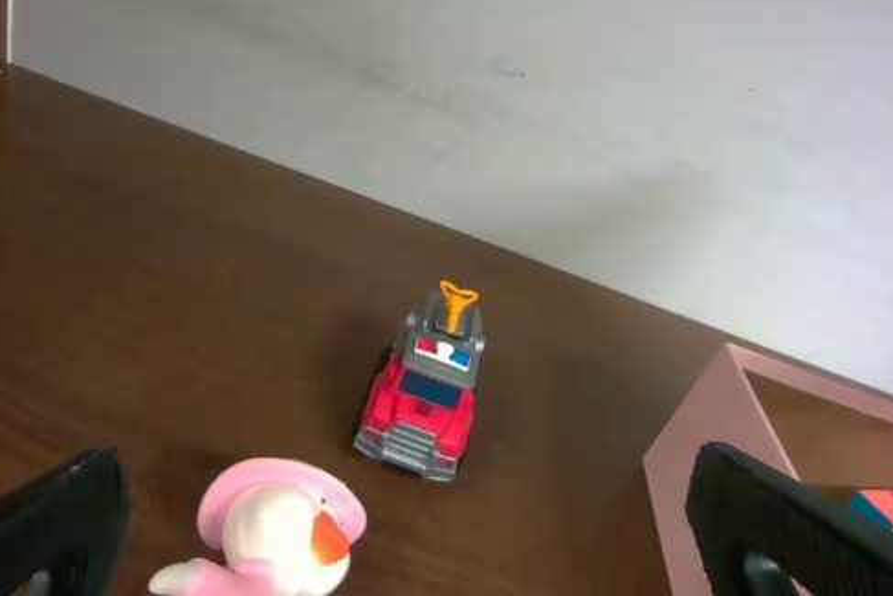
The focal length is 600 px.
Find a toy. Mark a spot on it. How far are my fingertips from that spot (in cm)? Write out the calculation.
Where the fingertips would meet: at (406, 477), depth ~ 9.5 cm
Toy: at (413, 430), depth ~ 30.8 cm
Ahead = object depth - fingertip depth = 30.8 - 9.5 = 21.3 cm
Right of the fingertips ~ 0.2 cm
Down from the fingertips ~ 5.0 cm
Straight-line distance = sqrt(ahead**2 + right**2 + down**2) = sqrt(21.3**2 + 0.2**2 + 5.0**2) = 21.9 cm
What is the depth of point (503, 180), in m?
0.606
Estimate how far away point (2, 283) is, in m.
0.358
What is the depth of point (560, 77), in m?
0.554
